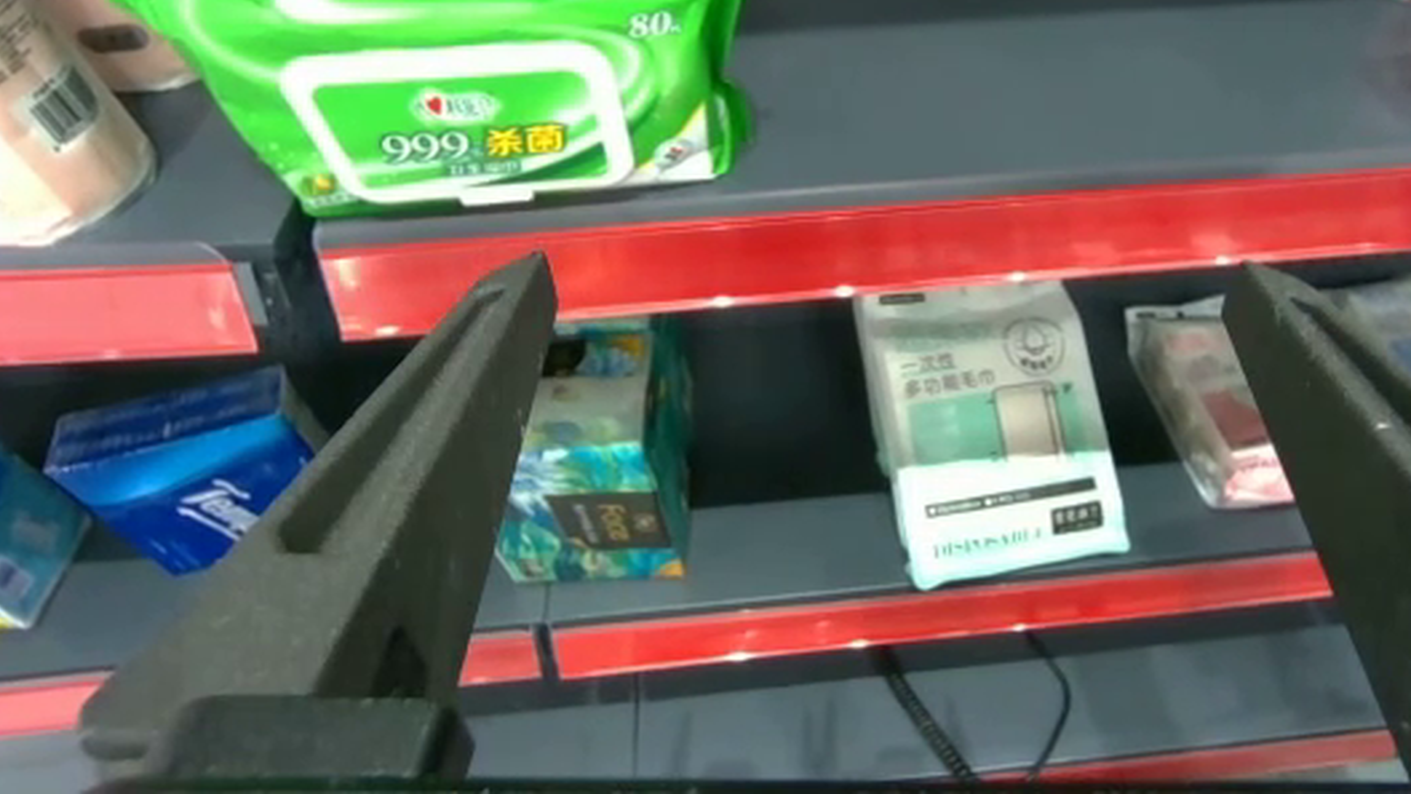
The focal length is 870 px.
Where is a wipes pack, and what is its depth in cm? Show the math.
Location: (447, 52)
Edges: (202, 78), (733, 38)
Apparent span = sqrt((733 - 202)**2 + (78 - 38)**2) = 533 px
True span ~ 19.1 cm
Depth = focal length * true span / apparent span = 870 * 19.1 / 533 = 31.2 cm
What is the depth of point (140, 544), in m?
0.746
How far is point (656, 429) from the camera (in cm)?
61.5
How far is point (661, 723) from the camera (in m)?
0.995
